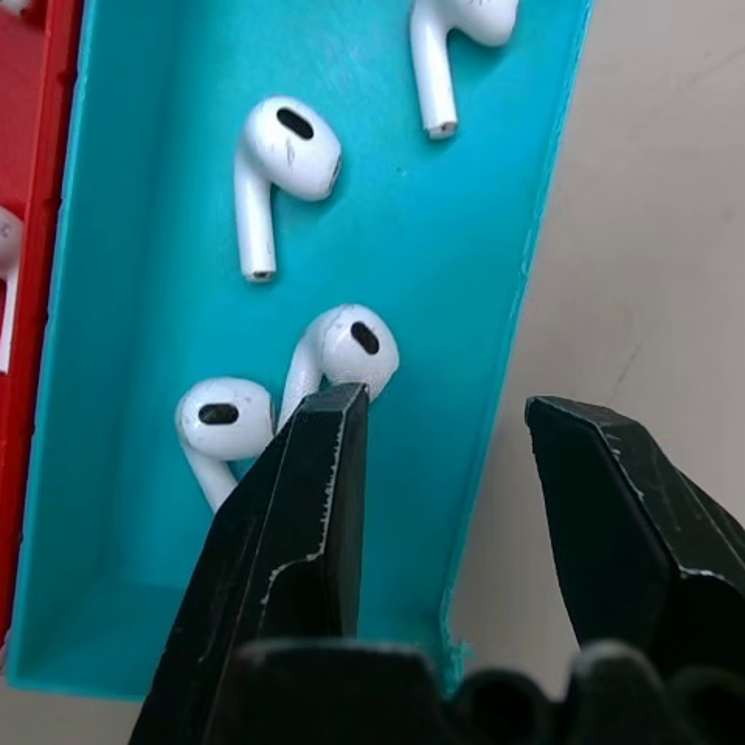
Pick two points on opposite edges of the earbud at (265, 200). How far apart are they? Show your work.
Physical span ≈ 2.8 cm
Edges: (240, 251), (311, 110)
Apparent span = √((311 - 240)² + (251 - 110)²) = 158 px
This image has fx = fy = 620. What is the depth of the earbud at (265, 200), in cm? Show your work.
Depth = focal length · physical span / apparent span = 620 · 2.8 / 158 = 11.0 cm
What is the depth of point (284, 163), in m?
0.104
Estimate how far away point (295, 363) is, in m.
0.117
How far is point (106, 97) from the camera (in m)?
0.091
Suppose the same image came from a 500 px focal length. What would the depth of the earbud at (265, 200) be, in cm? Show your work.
Depth = focal length · physical span / apparent span = 500 · 2.8 / 158 = 8.9 cm
